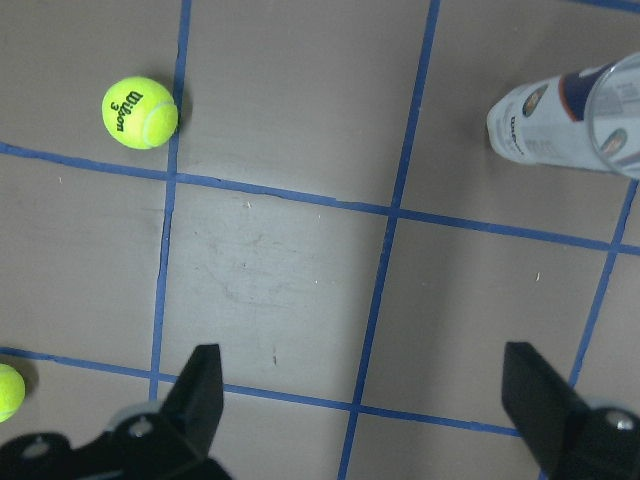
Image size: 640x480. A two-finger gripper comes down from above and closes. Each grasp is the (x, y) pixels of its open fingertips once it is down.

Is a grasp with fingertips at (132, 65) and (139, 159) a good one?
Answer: Yes

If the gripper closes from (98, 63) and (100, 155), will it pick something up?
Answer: No

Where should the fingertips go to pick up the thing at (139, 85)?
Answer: [[143, 66], [143, 158]]

